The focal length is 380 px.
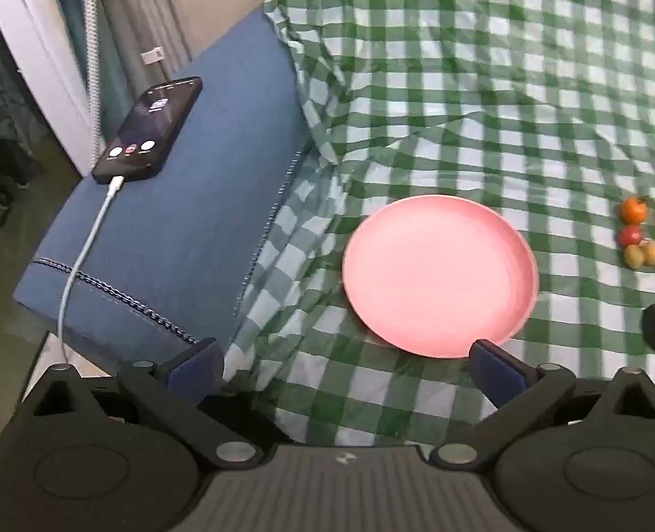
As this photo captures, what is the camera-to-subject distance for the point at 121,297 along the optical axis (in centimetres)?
24.4

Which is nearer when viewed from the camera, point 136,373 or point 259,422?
point 136,373

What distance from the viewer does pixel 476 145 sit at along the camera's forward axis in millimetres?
491

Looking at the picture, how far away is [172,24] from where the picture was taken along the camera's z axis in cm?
78.8

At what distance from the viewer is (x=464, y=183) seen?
1.501ft

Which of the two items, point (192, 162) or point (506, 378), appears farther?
point (192, 162)

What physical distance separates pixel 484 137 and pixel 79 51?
2.845 ft

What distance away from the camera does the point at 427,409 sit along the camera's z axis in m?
0.308

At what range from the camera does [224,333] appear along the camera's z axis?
1.038 feet

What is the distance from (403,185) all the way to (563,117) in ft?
0.989

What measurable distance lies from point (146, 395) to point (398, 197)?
417 millimetres

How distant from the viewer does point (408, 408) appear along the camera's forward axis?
12.21 inches

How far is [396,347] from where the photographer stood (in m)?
0.325

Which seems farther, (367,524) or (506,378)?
(506,378)

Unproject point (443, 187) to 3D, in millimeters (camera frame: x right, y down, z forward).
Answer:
(147, -99, 457)

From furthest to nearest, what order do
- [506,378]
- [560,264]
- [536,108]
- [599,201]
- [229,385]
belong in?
[536,108], [599,201], [560,264], [229,385], [506,378]

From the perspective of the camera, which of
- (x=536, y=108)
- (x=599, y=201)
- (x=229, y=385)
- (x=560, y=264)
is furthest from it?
(x=536, y=108)

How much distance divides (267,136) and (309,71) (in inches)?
6.04

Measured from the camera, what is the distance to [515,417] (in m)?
0.068

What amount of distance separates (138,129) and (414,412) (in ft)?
1.229

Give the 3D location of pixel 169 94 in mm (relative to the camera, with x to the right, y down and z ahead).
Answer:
(-178, -187, 359)

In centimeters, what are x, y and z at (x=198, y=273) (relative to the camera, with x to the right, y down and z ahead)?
(-10.4, 0.7, 29.4)

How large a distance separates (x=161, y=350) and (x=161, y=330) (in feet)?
0.050
